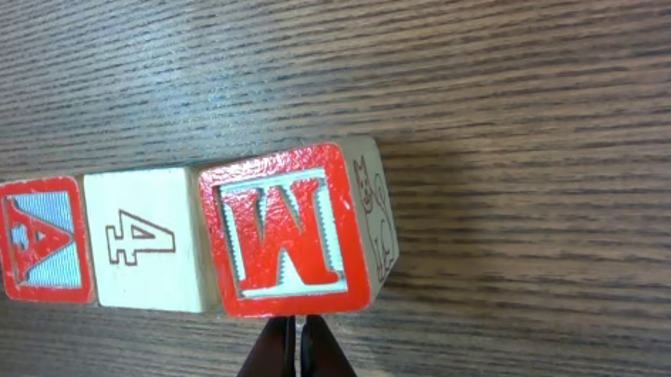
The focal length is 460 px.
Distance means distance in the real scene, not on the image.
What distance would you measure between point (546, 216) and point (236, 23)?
3.31 inches

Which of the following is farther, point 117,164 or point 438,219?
point 117,164

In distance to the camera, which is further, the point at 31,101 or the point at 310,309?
the point at 31,101

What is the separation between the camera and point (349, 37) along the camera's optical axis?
10.5 cm

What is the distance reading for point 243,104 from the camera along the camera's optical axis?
0.378 ft

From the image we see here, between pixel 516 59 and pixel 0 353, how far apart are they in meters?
0.189

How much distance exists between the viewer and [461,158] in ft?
0.336

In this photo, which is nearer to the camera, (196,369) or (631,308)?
(631,308)

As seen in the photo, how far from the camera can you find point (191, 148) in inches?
4.79

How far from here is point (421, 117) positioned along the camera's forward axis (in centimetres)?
10.3

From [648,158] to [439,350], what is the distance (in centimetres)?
5.9

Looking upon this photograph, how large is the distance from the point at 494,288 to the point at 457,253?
0.034ft

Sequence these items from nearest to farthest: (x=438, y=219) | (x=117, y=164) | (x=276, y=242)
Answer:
(x=276, y=242) < (x=438, y=219) < (x=117, y=164)

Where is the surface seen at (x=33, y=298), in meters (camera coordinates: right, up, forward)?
(-0.073, -0.026, 0.106)

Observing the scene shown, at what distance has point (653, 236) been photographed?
9.5cm

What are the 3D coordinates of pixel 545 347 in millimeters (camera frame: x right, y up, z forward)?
(44, -34, 103)

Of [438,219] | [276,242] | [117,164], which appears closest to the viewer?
[276,242]

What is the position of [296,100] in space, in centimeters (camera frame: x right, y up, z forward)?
(-1.0, 2.2, 11.1)

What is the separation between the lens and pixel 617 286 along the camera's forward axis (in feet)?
0.321

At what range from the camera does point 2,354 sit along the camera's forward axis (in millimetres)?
157

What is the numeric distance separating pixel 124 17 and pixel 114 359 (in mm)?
103

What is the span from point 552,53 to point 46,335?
0.169 m

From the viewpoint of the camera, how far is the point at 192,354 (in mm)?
131
